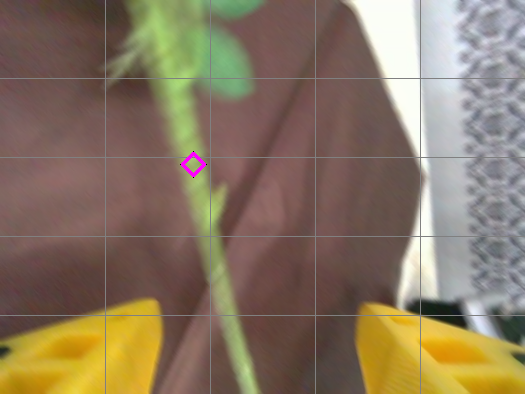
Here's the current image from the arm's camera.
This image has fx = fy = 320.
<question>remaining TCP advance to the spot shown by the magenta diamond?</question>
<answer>0.089 m</answer>
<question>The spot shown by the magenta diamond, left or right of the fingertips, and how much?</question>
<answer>0.035 m to the left</answer>
